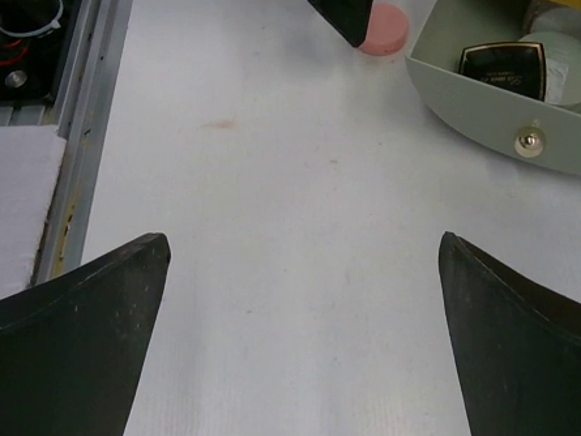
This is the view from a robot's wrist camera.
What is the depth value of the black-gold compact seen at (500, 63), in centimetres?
38.9cm from the camera.
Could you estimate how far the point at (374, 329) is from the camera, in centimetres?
Depth: 37.6cm.
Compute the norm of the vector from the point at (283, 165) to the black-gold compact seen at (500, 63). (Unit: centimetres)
19.5cm
